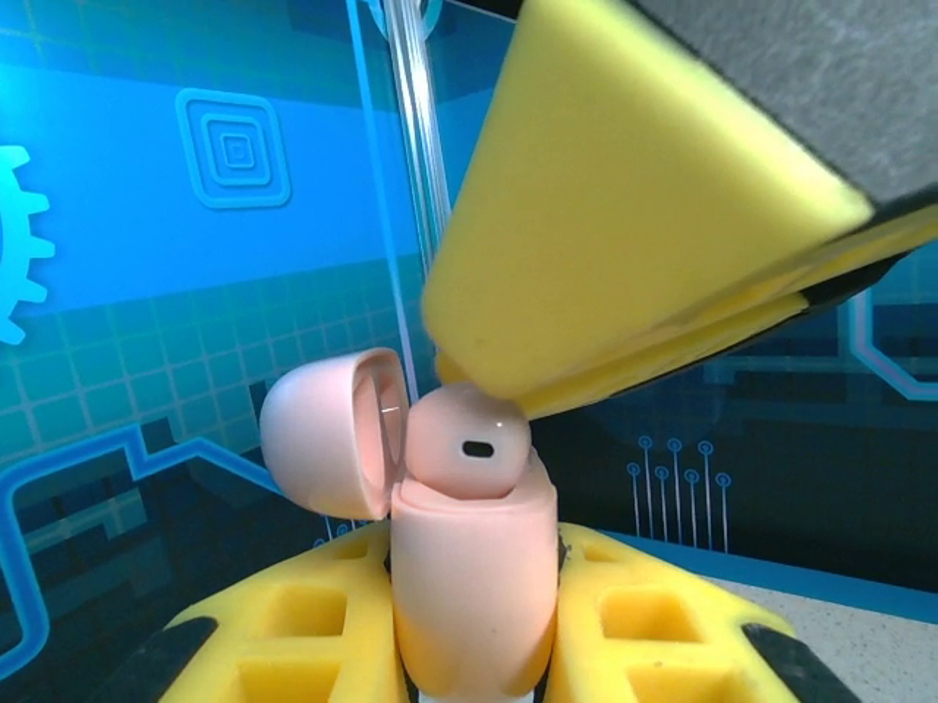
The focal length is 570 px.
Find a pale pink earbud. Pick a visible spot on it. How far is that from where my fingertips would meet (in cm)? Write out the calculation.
Where the fingertips would meet: at (476, 560), depth ≈ 9.3 cm
Pale pink earbud: at (466, 445), depth ≈ 6.8 cm
Forward = object depth − fingertip depth = 6.8 − 9.3 = -2.5 cm
Right of the fingertips ≈ -0.2 cm
Down from the fingertips ≈ -2.3 cm
Straight-line distance = √(forward² + right² + down²) = √((-2.5)² + (-0.2)² + (-2.3)²) = 3.4 cm
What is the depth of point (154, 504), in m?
0.52
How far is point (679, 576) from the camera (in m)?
0.07
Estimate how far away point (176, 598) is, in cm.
53.1
